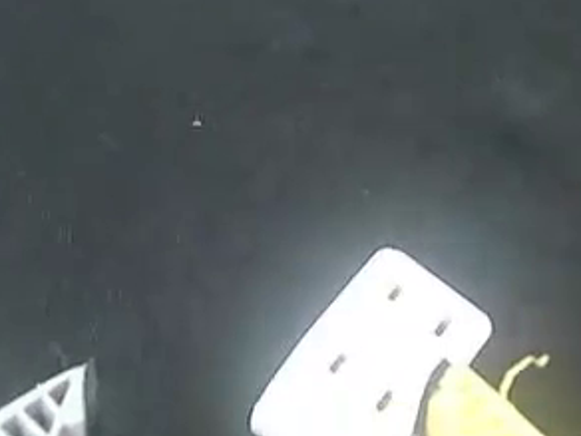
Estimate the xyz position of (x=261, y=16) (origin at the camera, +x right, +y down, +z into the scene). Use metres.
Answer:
(-0.008, -0.056, 0.255)

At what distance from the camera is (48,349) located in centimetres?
19.4

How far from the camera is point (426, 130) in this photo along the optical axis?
0.24 metres

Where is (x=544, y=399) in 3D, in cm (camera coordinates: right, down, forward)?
(5.6, 4.0, 21.1)

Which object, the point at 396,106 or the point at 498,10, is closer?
the point at 396,106

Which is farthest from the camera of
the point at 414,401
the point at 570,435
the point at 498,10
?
the point at 498,10

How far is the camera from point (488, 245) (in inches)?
9.03

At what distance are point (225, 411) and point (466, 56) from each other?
12.5 cm

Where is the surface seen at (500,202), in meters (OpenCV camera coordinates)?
(0.052, -0.004, 0.237)

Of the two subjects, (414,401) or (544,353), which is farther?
(544,353)

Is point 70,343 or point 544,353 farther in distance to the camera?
point 544,353

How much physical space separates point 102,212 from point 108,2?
2.66 inches

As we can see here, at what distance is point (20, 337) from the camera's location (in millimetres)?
194

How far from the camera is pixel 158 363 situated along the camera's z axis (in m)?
0.20

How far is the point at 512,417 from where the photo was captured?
10.9cm

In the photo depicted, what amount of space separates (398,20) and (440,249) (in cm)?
7.4

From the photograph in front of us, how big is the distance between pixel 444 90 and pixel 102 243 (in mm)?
104

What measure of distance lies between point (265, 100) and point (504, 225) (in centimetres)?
6.8

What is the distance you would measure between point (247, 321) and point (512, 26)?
0.12 meters

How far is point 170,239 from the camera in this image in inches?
8.41

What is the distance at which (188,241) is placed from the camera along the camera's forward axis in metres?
0.21

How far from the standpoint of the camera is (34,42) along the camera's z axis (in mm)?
236

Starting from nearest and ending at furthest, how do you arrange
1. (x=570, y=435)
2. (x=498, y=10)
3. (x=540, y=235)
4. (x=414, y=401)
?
(x=414, y=401), (x=570, y=435), (x=540, y=235), (x=498, y=10)
